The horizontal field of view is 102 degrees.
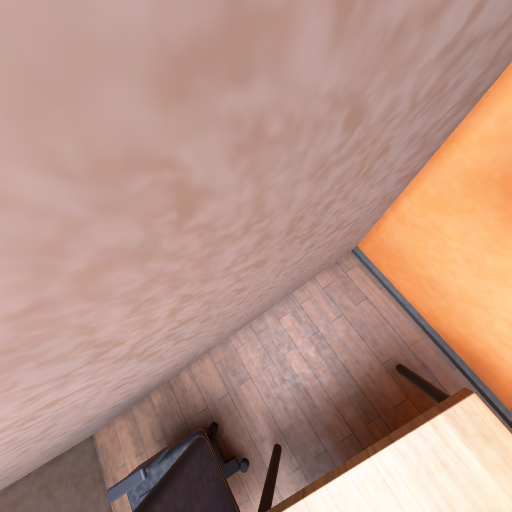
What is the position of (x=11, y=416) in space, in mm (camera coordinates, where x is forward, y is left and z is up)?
(425, 510, -335)

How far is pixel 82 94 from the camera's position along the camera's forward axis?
4.33 inches

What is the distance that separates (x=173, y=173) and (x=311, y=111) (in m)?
0.156

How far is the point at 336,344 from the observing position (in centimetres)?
166.4

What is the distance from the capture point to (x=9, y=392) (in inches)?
13.20

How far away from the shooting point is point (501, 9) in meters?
0.255

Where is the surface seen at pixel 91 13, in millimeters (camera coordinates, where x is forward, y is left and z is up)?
(91, 74, 109)

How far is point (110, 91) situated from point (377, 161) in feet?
1.564

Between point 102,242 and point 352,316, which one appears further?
point 352,316

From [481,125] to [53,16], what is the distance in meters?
0.812

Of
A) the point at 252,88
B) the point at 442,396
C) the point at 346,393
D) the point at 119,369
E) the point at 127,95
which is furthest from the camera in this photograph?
the point at 346,393

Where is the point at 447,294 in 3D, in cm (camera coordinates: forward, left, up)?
(107.1, -100.7, -20.3)

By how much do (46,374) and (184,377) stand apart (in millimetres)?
1836

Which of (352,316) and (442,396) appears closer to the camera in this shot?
(442,396)

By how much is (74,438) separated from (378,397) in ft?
7.115

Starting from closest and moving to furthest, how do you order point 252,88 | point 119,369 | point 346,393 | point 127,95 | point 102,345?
point 127,95, point 252,88, point 102,345, point 119,369, point 346,393

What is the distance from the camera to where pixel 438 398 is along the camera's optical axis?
3.381ft

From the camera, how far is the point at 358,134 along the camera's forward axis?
0.302 metres

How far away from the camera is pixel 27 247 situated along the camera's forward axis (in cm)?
16.0

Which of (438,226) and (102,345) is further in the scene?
(438,226)

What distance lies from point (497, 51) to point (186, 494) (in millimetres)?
1821

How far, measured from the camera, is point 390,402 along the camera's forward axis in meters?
1.496

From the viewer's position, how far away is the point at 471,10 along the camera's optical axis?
226 mm
